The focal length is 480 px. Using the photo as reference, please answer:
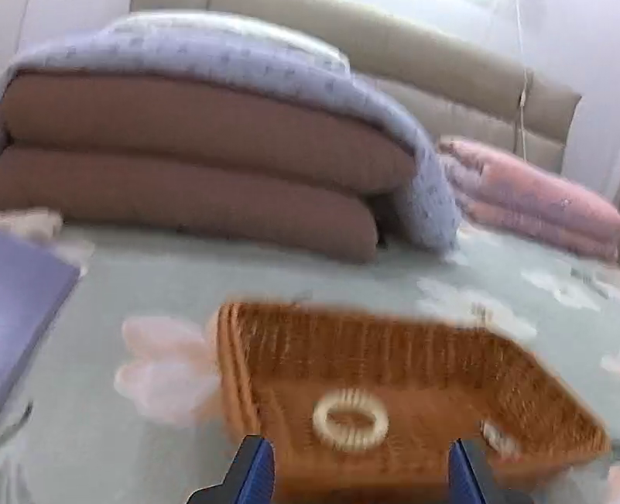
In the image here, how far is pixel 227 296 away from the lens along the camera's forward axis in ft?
1.75

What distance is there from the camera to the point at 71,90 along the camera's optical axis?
0.57 meters

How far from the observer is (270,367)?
0.39 metres

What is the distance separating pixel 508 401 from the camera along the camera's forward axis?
1.329 feet

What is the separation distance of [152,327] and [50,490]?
0.21 metres

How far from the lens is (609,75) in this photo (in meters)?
1.98

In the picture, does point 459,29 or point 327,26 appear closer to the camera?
point 327,26

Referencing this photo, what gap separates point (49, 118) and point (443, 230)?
670 mm

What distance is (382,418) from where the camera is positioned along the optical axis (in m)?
0.33

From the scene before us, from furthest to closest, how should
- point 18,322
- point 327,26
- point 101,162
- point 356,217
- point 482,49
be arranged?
1. point 482,49
2. point 327,26
3. point 356,217
4. point 101,162
5. point 18,322

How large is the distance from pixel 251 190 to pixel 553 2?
2.01 m

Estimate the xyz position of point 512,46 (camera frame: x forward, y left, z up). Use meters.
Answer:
(1.903, -0.878, 0.970)

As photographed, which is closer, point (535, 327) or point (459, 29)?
point (535, 327)

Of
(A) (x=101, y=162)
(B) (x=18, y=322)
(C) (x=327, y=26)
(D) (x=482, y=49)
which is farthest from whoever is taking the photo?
(D) (x=482, y=49)

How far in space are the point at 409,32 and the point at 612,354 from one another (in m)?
1.47

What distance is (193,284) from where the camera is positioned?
1.785ft

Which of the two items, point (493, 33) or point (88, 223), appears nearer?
point (88, 223)

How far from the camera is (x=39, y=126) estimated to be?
0.58m

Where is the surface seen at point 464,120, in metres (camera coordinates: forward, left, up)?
(1.820, -0.606, 0.549)

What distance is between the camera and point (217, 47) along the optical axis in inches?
24.87

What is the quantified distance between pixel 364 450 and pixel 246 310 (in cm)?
14.4

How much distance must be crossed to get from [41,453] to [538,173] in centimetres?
147.4

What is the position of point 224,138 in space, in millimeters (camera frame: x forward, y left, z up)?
(655, 122, 161)
